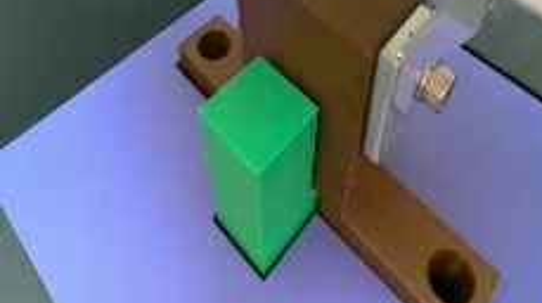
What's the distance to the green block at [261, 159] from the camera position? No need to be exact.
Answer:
5 inches.
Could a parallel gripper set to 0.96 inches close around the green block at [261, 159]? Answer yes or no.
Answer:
No.
